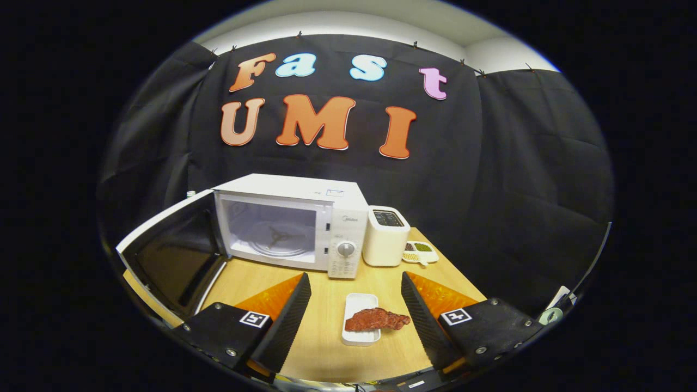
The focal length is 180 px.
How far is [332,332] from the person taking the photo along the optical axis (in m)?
0.252

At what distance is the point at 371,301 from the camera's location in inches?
12.65

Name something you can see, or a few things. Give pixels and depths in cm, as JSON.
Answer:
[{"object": "bench", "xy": [326, 283], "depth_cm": 40.9}, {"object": "steak", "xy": [377, 319], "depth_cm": 23.7}]

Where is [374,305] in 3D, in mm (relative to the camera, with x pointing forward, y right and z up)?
(308, 44, -242)

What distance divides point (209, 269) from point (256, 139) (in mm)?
696

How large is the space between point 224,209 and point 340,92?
738 millimetres

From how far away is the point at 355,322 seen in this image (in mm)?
250

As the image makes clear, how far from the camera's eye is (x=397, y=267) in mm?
516

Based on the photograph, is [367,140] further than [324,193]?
Yes

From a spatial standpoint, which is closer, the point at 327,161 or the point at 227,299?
the point at 227,299

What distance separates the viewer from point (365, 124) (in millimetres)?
741

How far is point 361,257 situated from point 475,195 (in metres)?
0.759

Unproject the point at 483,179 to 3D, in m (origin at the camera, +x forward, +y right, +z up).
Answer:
(0.786, 0.719, 0.151)

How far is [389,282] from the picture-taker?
0.436 meters

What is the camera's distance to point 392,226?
47.0 centimetres

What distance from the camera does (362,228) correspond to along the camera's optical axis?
1.243ft

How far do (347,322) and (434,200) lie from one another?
79.4 centimetres

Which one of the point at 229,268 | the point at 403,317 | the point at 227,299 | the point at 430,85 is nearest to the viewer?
the point at 403,317
